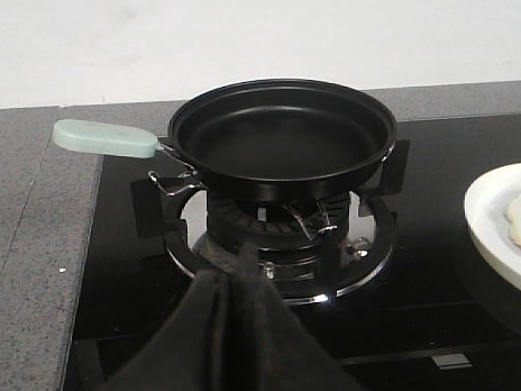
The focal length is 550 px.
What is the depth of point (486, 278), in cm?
38.9
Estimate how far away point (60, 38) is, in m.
0.605
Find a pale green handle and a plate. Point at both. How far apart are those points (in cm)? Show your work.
Pale green handle: pixel (81, 136), depth ≈ 33.3 cm
Plate: pixel (487, 198), depth ≈ 44.4 cm
Offset in the image plane ≈ 29.8 cm
Depth offset = 44.4 - 33.3 = 11.1 cm
Straight-line distance = sqrt(offset in the image plane^2 + depth offset^2) = sqrt(29.8^2 + 11.1^2) = 31.8 cm
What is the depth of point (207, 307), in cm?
10.2
